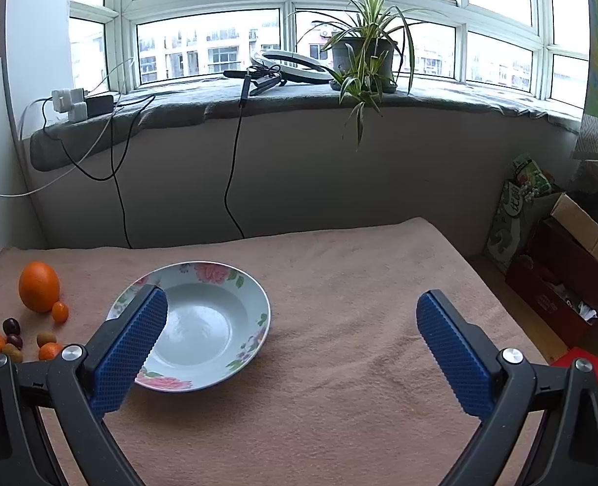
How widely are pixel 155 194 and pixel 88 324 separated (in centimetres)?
30.0

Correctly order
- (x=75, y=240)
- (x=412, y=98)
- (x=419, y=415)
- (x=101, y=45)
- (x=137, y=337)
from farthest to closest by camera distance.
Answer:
1. (x=101, y=45)
2. (x=75, y=240)
3. (x=412, y=98)
4. (x=419, y=415)
5. (x=137, y=337)

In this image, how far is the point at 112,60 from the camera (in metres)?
0.894

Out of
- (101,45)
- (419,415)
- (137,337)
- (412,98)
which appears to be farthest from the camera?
(101,45)

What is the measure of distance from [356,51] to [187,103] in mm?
311

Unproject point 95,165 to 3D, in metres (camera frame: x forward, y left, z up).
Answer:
(0.477, 0.397, 0.139)

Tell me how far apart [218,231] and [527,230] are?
756mm

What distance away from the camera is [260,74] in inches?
21.80

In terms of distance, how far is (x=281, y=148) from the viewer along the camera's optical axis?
0.526 m

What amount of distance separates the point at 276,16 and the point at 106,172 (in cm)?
99.8

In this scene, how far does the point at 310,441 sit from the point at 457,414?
5.16 inches

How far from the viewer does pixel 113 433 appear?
0.629 ft

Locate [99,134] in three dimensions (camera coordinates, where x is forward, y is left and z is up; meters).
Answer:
(0.450, 0.376, 0.193)

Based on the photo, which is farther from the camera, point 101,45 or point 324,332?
point 101,45

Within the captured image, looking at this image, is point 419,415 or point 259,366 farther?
point 259,366

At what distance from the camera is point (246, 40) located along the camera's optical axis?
3.437ft

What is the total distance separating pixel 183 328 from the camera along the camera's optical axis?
30.7cm

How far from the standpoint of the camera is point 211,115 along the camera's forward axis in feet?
1.553

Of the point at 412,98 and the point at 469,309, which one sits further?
the point at 412,98

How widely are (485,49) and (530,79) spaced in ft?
1.552

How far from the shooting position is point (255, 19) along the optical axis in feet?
3.262

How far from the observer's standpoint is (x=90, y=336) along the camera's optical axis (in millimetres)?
284

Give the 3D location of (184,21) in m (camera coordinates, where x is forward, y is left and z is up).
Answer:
(0.941, 0.482, 0.908)
